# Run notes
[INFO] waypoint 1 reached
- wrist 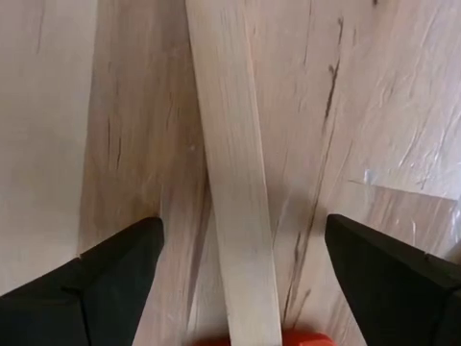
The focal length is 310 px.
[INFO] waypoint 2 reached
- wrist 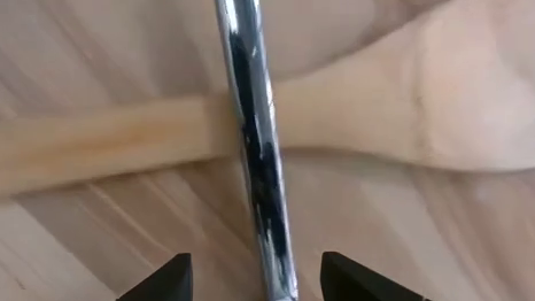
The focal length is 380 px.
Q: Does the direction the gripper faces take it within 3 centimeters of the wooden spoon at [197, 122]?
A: No
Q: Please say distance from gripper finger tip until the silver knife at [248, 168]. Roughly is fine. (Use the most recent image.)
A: 3 centimeters
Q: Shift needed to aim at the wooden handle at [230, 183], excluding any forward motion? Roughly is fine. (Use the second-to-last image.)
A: Left: 1 centimeter, up: 2 centimeters
